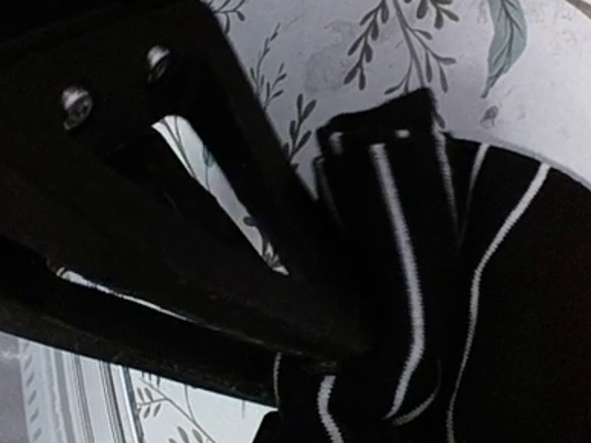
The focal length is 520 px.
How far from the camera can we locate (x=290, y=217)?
0.097m

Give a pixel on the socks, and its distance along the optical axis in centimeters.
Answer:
[533,338], 8.5 centimeters

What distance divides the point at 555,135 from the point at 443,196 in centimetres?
2.5

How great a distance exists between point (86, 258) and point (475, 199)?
0.072 meters

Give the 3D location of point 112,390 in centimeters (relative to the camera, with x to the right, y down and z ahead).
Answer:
(-7.3, 6.8, 19.4)

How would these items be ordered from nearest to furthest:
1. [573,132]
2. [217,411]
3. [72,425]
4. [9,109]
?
[9,109] < [573,132] < [217,411] < [72,425]

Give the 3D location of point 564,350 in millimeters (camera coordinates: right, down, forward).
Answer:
(46, 23, 80)

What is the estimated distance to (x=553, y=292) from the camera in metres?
0.084

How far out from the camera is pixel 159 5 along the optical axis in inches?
3.82

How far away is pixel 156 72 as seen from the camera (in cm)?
9.4

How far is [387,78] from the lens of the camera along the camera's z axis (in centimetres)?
12.3

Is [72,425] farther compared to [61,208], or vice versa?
[72,425]

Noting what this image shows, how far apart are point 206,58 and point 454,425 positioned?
87 mm

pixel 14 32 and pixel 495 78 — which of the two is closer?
pixel 14 32

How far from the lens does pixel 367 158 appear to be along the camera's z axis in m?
0.096

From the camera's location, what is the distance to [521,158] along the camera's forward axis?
0.307 feet

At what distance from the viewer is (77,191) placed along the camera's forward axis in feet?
0.226

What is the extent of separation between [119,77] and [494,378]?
87 millimetres
